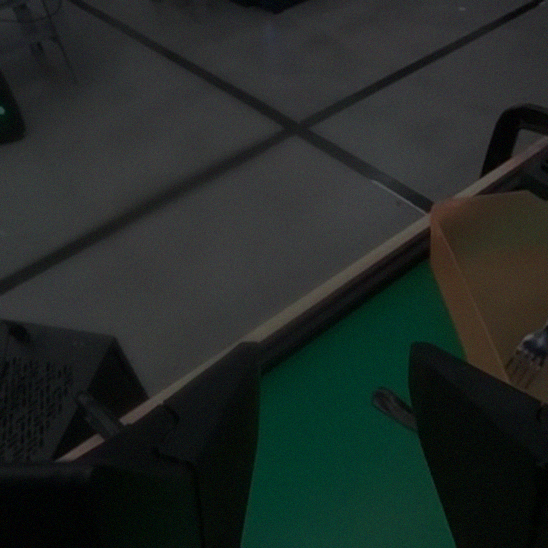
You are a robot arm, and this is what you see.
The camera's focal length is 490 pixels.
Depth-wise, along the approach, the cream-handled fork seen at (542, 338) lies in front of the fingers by 11 inches.
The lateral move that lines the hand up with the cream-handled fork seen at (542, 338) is 8 inches to the right.
